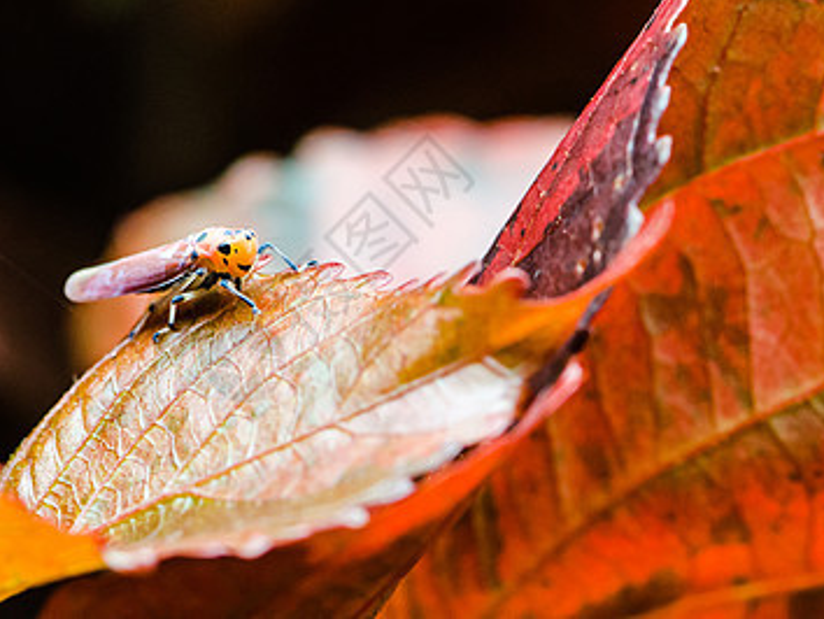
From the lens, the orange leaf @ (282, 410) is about 10 centimetres away.
